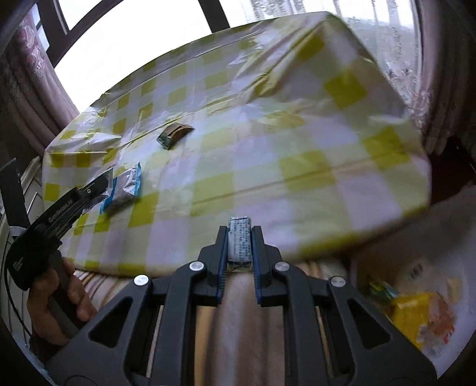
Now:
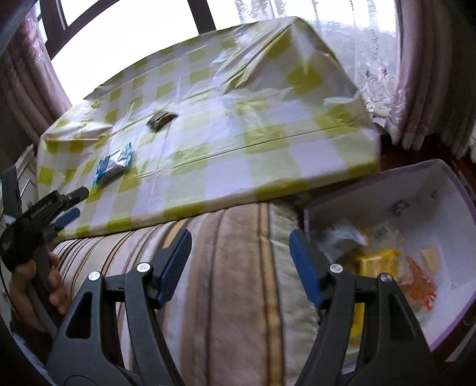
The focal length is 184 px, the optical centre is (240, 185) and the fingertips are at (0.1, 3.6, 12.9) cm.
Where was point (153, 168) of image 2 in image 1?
[168, 201]
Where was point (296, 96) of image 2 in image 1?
[336, 111]
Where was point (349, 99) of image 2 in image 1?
[398, 119]
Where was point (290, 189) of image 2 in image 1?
[341, 245]
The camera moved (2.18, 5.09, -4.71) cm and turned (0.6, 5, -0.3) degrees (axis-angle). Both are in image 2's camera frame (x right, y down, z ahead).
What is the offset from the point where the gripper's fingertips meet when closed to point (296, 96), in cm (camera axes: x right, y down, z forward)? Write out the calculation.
Same point in image 1: (336, 111)
Lens distortion: significant, but it mostly cancels in the depth
With the camera's turn undone = (336, 111) rotated by (-0.6, -5, 0.3) degrees = (316, 117)
Shift in y = 117 - 96 = 21 px
Pixels from centre = 117 - 185 = -68 px
Depth = (focal length · move down - pixels from centre · move ahead) / shift = (184 · 5.09 - (-68) · (-4.71)) / 21 = (936.56 - 320.28) / 21 = 616.28 / 21 = 29.3 cm
Right of the camera ≈ 10.2 cm
Down from the camera ≈ -15.9 cm
Offset = (right, down, depth) - fingertips = (10.2, -15.9, 29.3) - (0.1, 3.6, 12.9) = (10.1, -19.5, 16.4) cm
Between the fingers? no
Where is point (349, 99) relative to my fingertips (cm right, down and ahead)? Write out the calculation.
Same point in image 1: (398, 119)
Lens distortion: too large to triangulate
Depth ≈ 22.6 cm
Right of the camera ≈ 16.9 cm
Down from the camera ≈ -13.4 cm
Offset = (right, down, depth) - fingertips = (16.9, -13.4, 22.6) - (0.1, 3.6, 12.9) = (16.8, -17.0, 9.7) cm
Between the fingers? no
